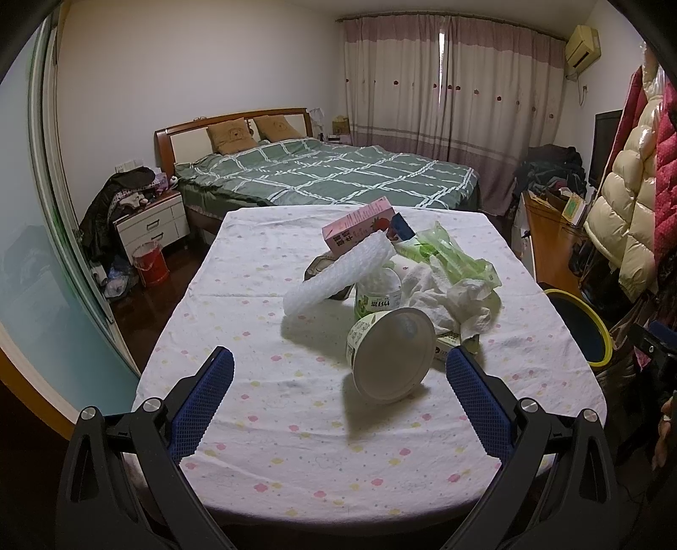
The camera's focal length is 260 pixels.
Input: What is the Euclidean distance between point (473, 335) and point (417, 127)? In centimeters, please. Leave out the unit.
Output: 332
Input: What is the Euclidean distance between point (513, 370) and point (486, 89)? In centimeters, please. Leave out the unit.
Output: 327
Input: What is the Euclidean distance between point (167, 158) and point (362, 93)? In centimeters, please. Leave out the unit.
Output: 262
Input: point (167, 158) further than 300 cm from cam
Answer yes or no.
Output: no
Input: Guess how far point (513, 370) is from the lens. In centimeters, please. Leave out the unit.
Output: 25
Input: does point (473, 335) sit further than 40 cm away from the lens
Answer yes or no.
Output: no
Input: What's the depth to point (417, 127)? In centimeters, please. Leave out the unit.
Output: 277
